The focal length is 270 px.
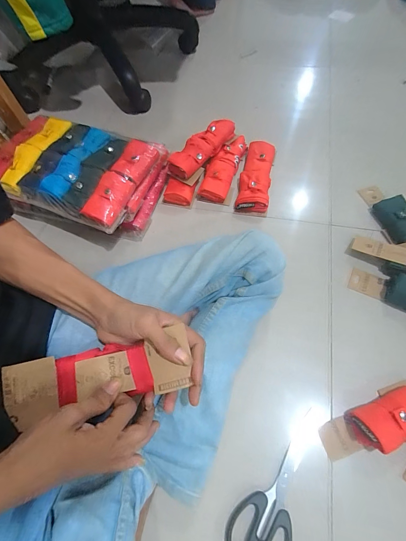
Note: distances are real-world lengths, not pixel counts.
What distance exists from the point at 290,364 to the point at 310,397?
59 millimetres

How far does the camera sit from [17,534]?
256 mm

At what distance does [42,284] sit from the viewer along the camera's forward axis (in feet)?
1.075

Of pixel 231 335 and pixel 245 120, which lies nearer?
pixel 231 335

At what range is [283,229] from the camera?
0.559m

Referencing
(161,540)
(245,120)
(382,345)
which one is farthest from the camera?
(245,120)

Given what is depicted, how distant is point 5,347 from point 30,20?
713mm

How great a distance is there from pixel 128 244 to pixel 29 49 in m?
0.810

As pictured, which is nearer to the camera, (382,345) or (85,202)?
(382,345)

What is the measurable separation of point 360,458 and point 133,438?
1.002 feet

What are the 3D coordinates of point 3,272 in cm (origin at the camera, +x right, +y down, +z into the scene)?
(-23.7, 0.2, 32.8)

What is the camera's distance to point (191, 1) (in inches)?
45.07

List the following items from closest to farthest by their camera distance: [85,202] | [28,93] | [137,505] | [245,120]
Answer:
[137,505], [85,202], [28,93], [245,120]

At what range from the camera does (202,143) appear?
58.8 centimetres

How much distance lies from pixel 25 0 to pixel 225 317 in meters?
0.763

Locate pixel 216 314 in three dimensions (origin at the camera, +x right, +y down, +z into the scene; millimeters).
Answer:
(19, 61, 384)

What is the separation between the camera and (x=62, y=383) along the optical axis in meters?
0.317

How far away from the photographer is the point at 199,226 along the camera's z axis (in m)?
0.574

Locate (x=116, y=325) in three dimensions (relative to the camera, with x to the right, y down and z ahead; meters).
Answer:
(-0.098, 0.063, 0.314)

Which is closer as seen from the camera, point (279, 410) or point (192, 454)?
point (192, 454)

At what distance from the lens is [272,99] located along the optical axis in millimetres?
1136

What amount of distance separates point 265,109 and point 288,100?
4.63 inches

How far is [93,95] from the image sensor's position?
0.850 metres
